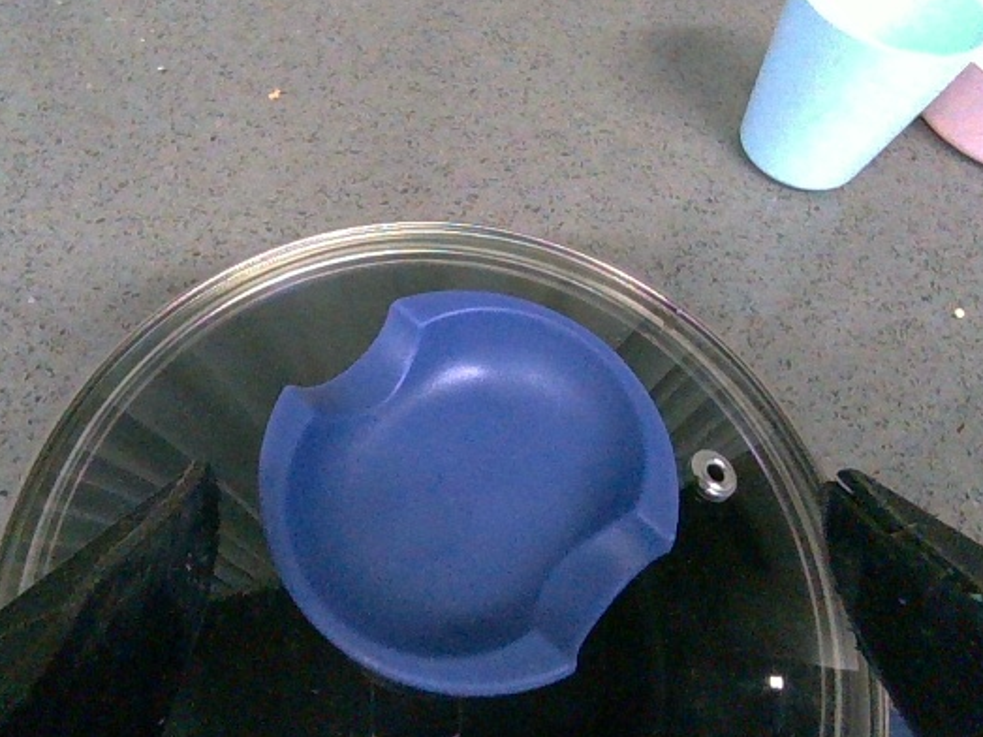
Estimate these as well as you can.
**How broad is the lid knob (centimetres)? Reply in plain English.**
Roughly 5.0cm.

**What's the distance to the lid knob from the camera position (centimetres)? Reply in plain English.**
Maybe 10.7cm.

